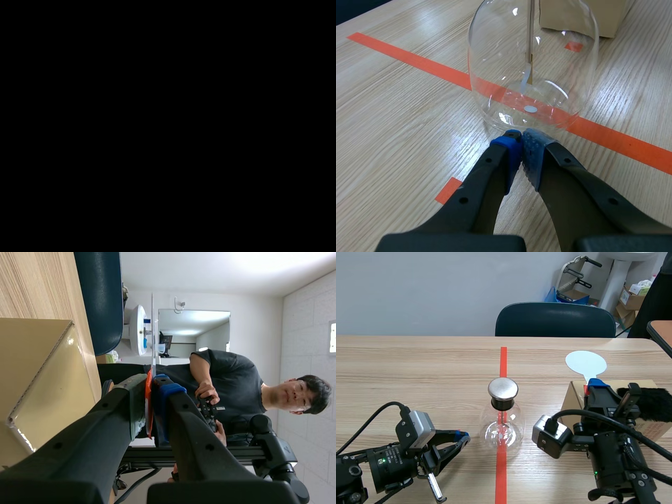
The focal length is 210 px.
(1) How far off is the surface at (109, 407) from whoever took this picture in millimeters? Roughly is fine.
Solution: approx. 87mm
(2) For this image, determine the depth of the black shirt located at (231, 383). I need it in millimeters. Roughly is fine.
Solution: approx. 1039mm
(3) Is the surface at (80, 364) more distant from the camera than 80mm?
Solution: yes
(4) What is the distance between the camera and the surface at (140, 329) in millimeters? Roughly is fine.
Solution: approx. 2344mm
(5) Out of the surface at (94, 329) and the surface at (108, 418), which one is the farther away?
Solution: the surface at (94, 329)
